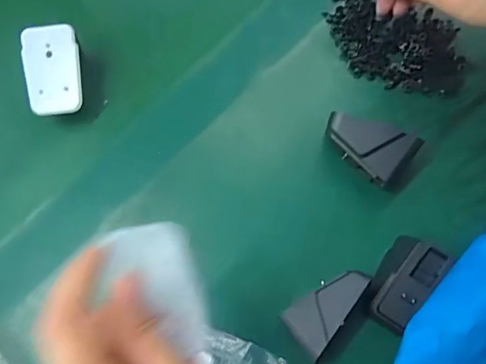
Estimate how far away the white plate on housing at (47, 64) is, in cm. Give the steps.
Edges: (47, 25), (56, 115)
Real size ≈ 7.3 cm
Size in pixels = sqrt((56 - 47)^2 + (115 - 25)^2) = 90 px
Focal length ≈ 420 px
Distance = focal length * real size / size in pixels = 420 * 7.3 / 90 = 34.1 cm
